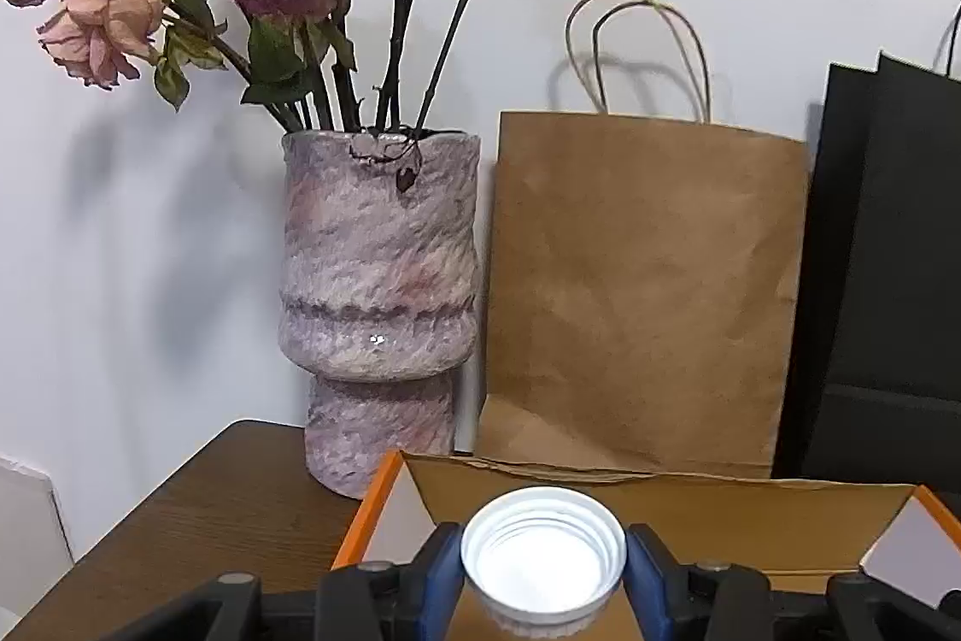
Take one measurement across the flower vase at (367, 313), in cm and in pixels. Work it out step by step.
True size ≈ 12.3 cm
Edge pixels: (284, 313), (476, 315)
Apparent size = √((476 - 284)² + (315 - 313)²) = 192 px
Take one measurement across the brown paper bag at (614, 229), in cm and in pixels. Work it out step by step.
True size ≈ 20.4 cm
Edge pixels: (493, 218), (801, 246)
Apparent size = √((801 - 493)² + (246 - 218)²) = 309 px
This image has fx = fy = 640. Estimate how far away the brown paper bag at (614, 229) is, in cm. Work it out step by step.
Depth = focal length · true size / apparent size = 640 · 20.4 / 309 = 42.3 cm
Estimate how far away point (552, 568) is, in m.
0.137
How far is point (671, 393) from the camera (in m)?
0.404
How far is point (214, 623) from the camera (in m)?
0.078
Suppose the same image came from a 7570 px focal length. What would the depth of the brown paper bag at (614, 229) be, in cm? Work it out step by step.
Depth = focal length · true size / apparent size = 7570 · 20.4 / 309 = 499.8 cm
